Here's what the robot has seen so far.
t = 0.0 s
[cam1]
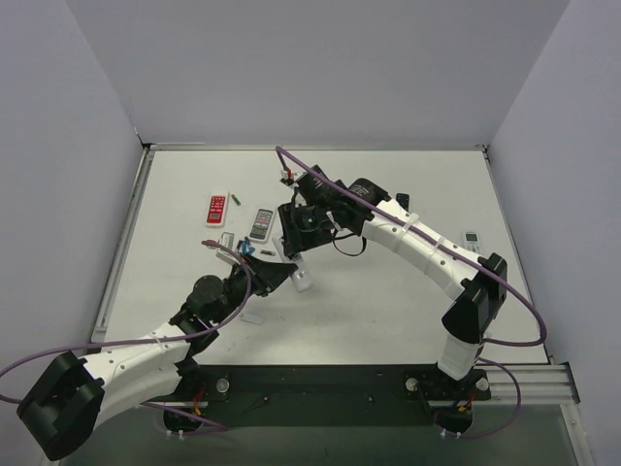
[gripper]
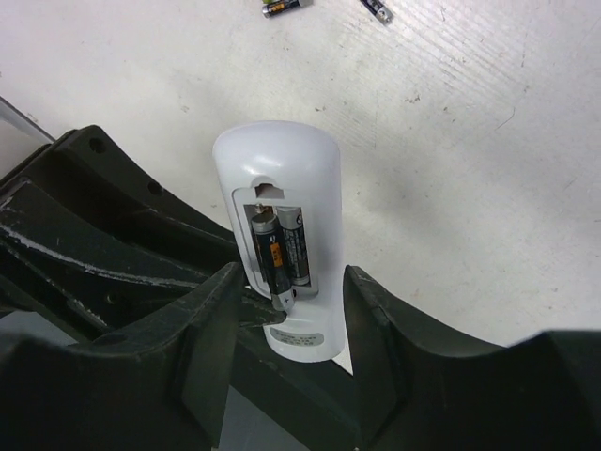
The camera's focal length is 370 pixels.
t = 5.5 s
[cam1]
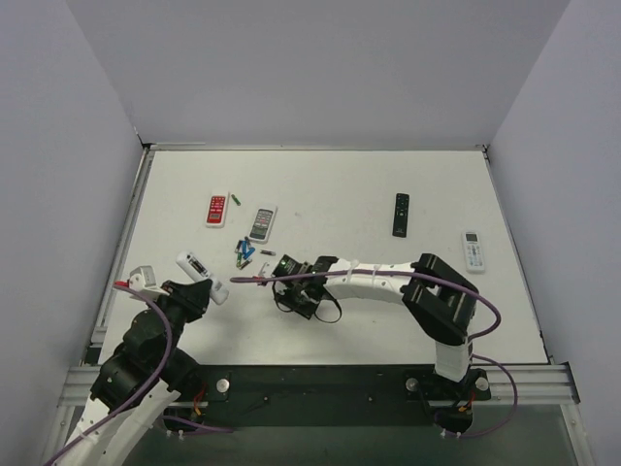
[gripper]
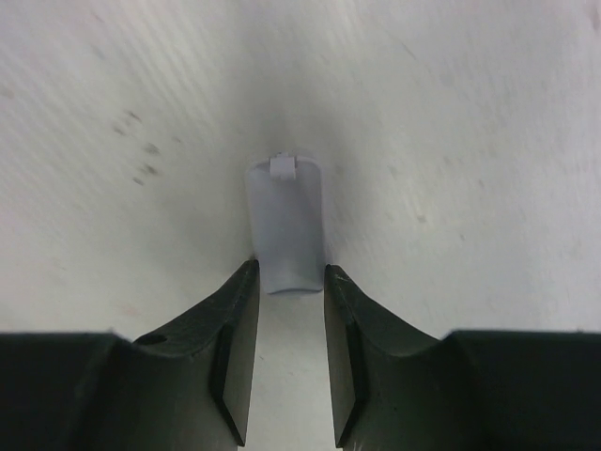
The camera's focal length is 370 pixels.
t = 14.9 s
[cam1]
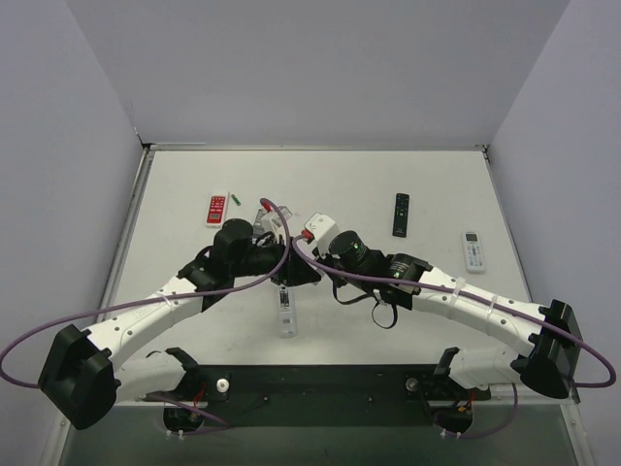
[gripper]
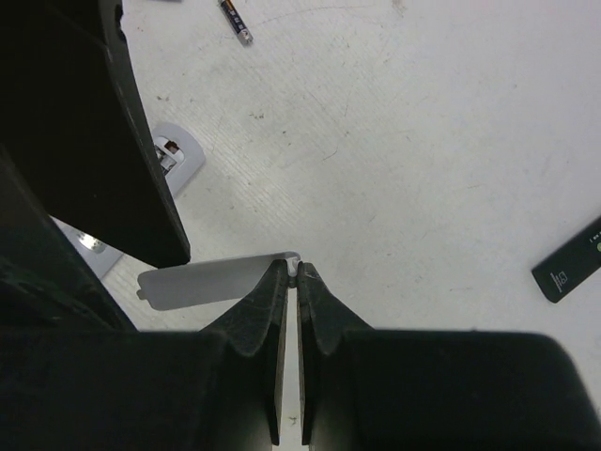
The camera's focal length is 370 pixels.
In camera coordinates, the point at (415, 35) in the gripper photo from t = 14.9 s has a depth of 34.8 centimeters.
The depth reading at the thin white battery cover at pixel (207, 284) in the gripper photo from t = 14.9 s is 15.2 centimeters.
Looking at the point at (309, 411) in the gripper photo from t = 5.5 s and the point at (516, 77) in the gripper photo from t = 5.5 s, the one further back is the point at (309, 411) in the gripper photo from t = 5.5 s.
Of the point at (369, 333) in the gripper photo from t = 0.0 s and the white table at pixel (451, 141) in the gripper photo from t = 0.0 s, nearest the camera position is the point at (369, 333) in the gripper photo from t = 0.0 s.
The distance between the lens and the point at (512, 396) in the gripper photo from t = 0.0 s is 4.0 centimeters.
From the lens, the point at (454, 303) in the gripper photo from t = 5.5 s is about 16.7 centimeters away.
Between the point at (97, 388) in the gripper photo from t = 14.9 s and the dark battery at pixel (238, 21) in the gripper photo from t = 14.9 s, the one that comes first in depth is the point at (97, 388) in the gripper photo from t = 14.9 s.
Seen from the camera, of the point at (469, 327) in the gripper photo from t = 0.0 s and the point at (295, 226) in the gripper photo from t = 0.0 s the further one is the point at (469, 327) in the gripper photo from t = 0.0 s.
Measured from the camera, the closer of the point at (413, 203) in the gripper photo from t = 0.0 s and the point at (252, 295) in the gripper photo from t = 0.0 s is the point at (252, 295) in the gripper photo from t = 0.0 s.
